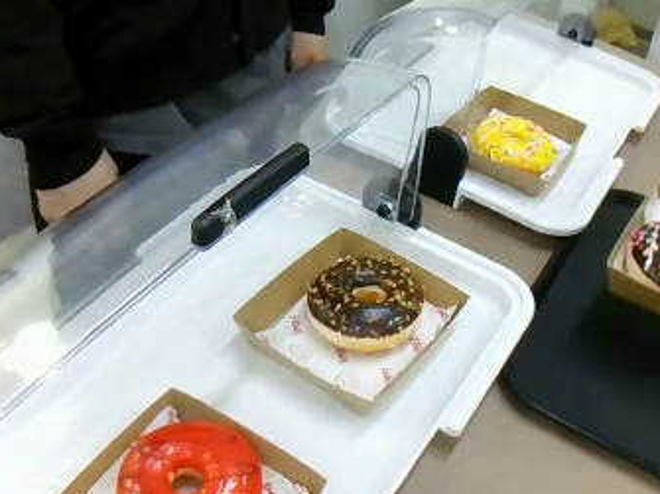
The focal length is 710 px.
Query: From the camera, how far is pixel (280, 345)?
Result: Depth: 540 millimetres.
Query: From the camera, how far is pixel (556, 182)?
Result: Depth: 751 millimetres.
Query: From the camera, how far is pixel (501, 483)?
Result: Depth: 478 millimetres.
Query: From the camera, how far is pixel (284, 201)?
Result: Depth: 679 millimetres.
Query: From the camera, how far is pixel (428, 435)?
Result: Depth: 483 millimetres.
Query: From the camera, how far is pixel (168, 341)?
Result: Depth: 545 millimetres.
